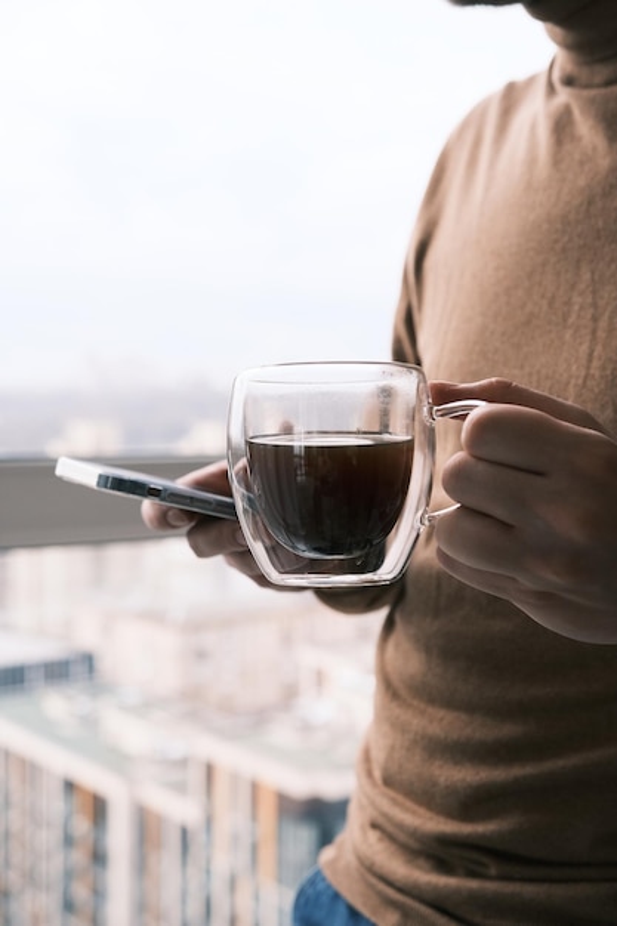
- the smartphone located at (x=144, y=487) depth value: 864 millimetres.
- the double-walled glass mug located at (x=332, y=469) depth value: 764 millimetres.
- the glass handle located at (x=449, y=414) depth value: 781 millimetres.
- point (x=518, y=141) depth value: 1042 millimetres.
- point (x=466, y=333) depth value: 995 millimetres.
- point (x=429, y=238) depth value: 1091 millimetres.
